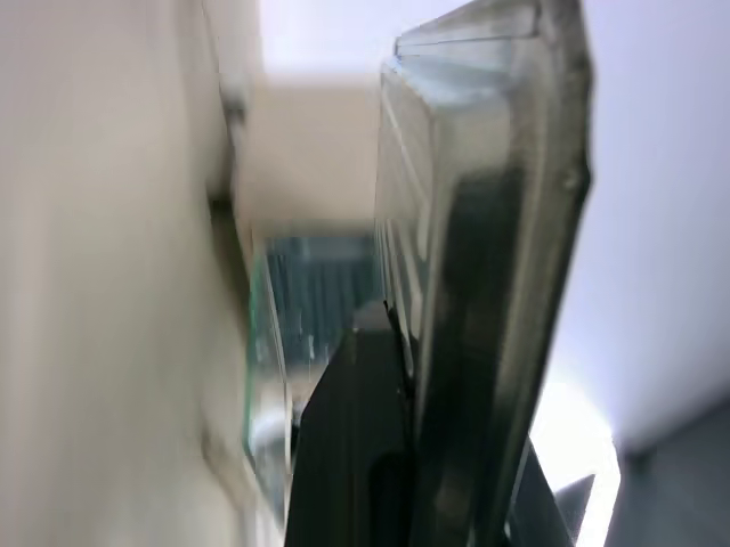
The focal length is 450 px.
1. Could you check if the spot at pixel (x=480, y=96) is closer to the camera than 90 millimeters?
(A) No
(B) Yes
B
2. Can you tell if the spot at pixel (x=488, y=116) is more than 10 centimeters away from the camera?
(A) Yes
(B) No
B
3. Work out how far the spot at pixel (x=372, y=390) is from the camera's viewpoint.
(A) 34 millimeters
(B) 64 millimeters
B
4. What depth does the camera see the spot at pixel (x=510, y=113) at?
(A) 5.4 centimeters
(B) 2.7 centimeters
A
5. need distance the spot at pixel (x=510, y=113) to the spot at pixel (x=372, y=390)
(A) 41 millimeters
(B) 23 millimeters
A
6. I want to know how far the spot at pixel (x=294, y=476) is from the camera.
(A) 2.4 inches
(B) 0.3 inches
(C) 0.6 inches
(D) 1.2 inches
A
